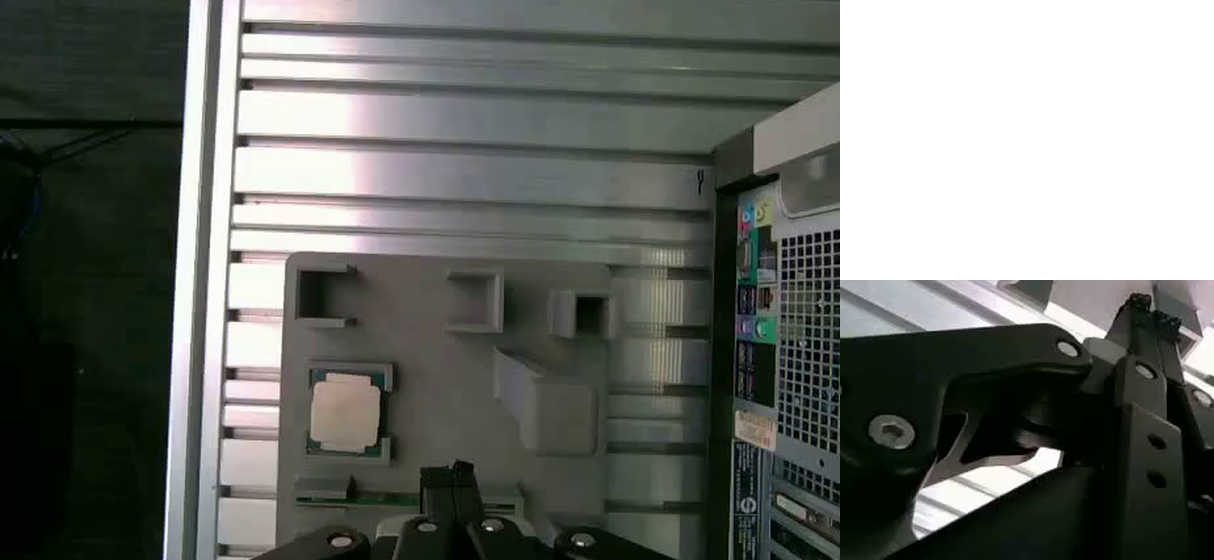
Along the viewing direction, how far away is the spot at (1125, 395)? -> 106 millimetres.
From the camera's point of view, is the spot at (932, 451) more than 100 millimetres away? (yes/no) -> No.
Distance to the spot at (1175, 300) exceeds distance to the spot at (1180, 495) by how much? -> 252 millimetres.
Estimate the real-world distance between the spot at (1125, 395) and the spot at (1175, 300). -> 252 millimetres.
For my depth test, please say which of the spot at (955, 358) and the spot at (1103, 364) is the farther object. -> The spot at (1103, 364).
